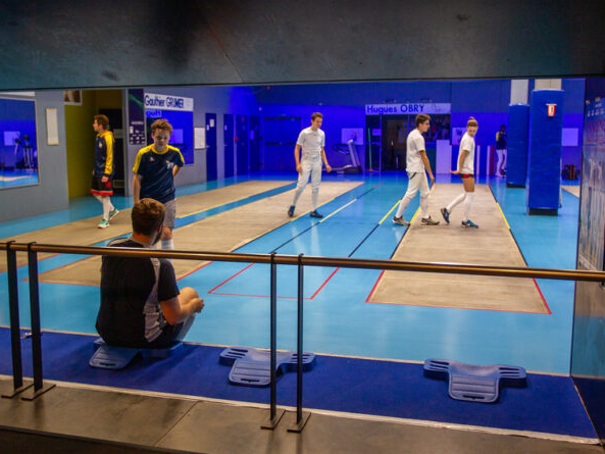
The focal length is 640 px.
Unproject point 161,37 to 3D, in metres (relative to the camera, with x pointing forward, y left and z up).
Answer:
(3.86, 0.86, 1.15)

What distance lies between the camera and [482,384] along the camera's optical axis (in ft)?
13.1

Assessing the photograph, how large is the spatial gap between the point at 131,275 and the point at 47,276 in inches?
144

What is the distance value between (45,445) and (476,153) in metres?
22.4

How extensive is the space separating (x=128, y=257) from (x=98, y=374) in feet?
2.96

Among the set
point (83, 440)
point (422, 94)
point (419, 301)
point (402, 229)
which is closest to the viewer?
point (83, 440)

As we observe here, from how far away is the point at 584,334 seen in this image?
12.5 ft

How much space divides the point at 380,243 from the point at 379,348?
14.1 feet

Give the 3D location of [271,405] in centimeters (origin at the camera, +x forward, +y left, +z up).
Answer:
(340, 16, -95)

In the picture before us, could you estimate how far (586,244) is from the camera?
4.07 metres

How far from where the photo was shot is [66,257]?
818cm

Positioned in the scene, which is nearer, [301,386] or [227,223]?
[301,386]

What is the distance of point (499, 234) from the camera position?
9.87 m

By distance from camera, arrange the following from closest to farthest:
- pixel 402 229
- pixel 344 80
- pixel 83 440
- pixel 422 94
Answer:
pixel 83 440, pixel 344 80, pixel 402 229, pixel 422 94

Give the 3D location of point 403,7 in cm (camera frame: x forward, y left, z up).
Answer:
(336, -53, 115)

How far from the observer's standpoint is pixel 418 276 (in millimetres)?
7218

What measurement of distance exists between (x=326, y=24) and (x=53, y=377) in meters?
2.81

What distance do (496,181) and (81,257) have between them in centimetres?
1561

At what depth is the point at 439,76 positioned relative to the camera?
3.84 metres

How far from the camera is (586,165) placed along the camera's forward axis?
413cm

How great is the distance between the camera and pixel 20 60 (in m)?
4.46

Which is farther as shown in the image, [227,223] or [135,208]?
[227,223]

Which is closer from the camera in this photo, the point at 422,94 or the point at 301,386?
the point at 301,386
